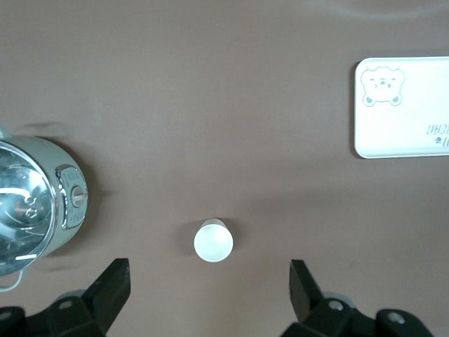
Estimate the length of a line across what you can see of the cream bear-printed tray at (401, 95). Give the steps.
Real size: about 22.0 cm
Edges: (401, 58), (401, 156)
Apparent size = 156 - 58 = 98 px
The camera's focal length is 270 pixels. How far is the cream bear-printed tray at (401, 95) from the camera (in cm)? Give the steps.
Distance = focal length * real size / apparent size = 270 * 22.0 / 98 = 60.6 cm
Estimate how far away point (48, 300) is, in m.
0.611
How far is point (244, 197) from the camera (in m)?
0.617
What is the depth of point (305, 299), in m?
0.117
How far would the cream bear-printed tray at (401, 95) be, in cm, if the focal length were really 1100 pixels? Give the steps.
Distance = focal length * real size / apparent size = 1100 * 22.0 / 98 = 246.9 cm
